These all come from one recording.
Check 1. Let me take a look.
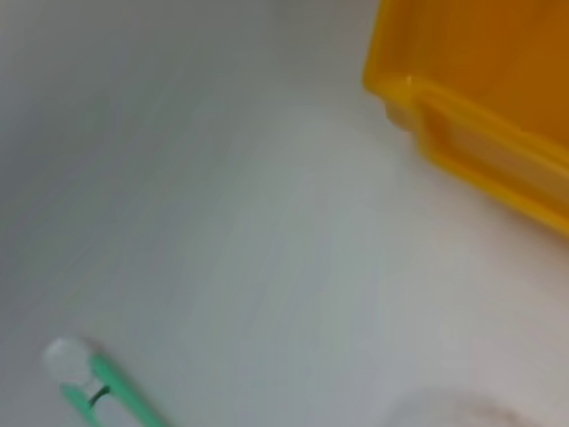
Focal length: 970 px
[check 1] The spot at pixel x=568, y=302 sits 279 mm from the camera.
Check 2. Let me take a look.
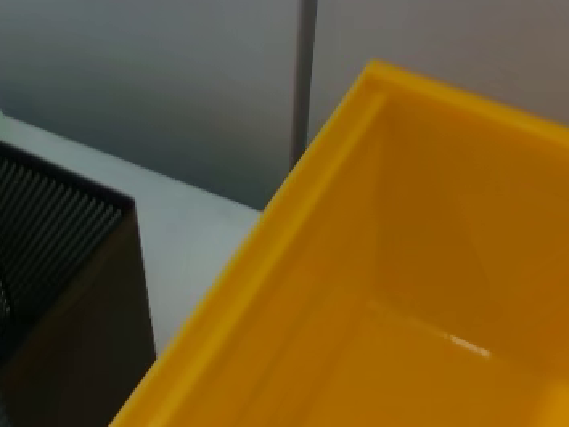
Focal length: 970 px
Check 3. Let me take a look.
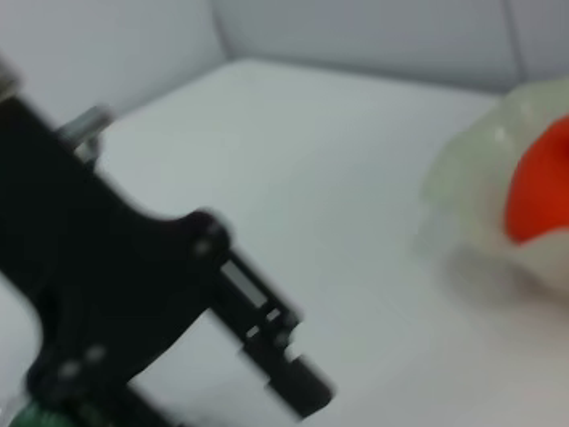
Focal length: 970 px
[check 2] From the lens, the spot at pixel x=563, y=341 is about 375 mm away.
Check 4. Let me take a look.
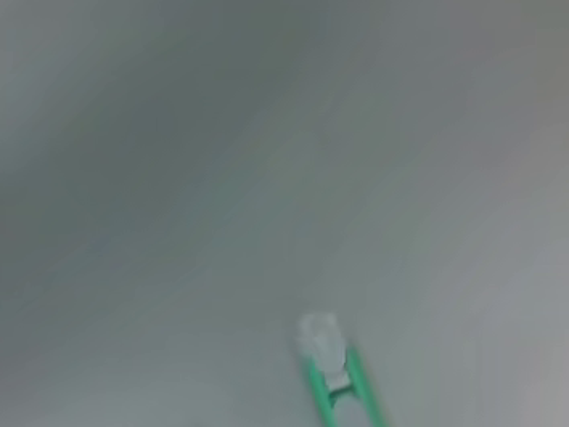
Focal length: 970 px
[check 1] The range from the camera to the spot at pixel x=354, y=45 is 317 mm.
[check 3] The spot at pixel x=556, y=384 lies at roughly 424 mm from the camera.
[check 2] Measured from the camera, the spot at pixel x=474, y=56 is 392 mm away.
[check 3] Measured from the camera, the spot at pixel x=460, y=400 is 433 mm away.
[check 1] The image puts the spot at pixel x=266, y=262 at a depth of 298 mm.
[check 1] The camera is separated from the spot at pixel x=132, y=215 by 312 mm.
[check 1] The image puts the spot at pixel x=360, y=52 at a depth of 316 mm.
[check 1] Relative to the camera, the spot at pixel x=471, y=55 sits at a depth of 276 mm.
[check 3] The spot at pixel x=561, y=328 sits 457 mm from the camera.
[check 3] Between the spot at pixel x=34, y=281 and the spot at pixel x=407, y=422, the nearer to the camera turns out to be the spot at pixel x=34, y=281.
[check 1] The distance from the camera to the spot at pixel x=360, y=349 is 285 mm.
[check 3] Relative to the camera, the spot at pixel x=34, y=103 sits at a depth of 915 mm.
